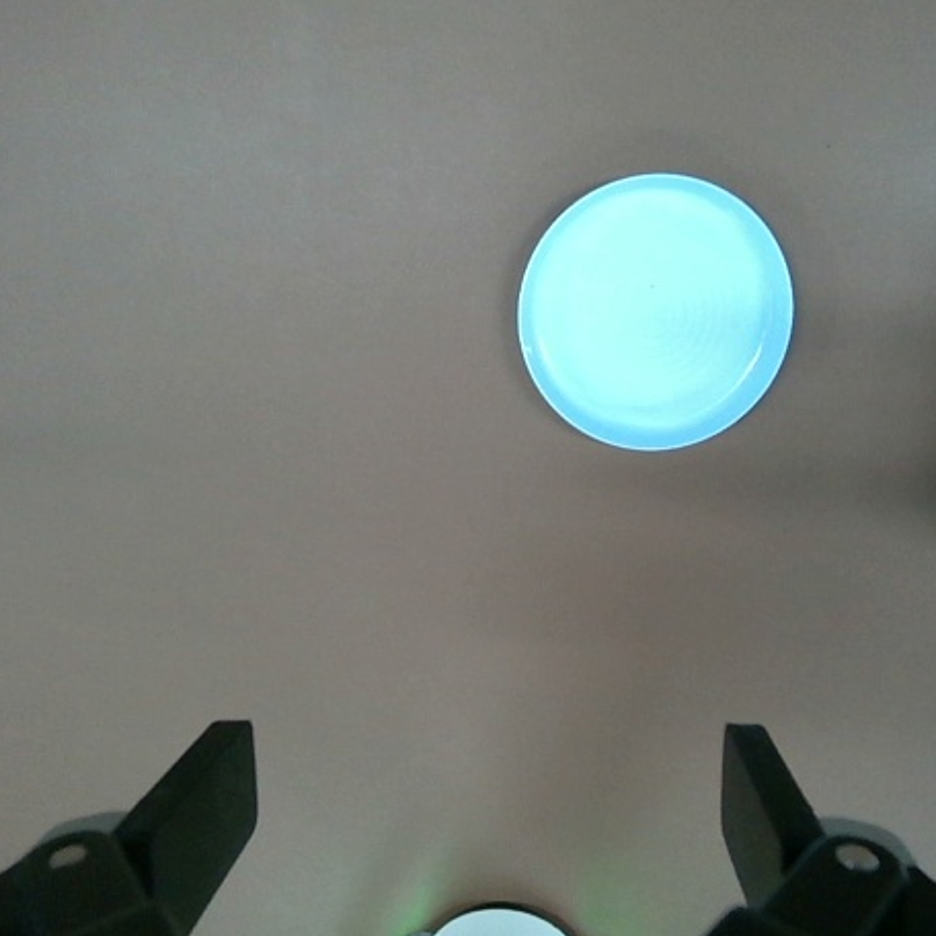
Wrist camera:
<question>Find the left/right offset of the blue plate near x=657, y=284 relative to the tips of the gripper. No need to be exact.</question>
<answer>9 cm right</answer>
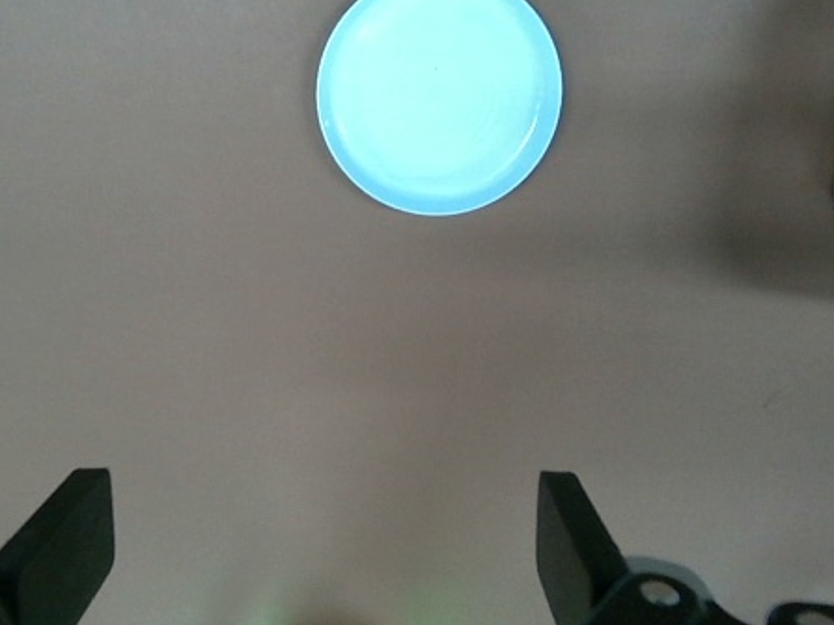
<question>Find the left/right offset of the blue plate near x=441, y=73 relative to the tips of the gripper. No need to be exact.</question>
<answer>6 cm right</answer>
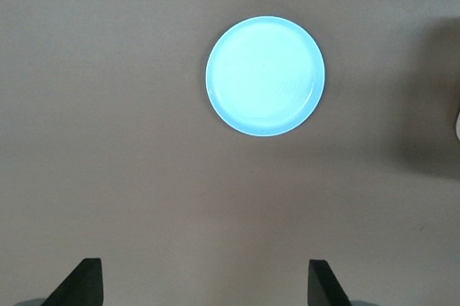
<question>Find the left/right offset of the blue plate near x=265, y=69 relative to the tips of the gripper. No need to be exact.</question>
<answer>7 cm right</answer>
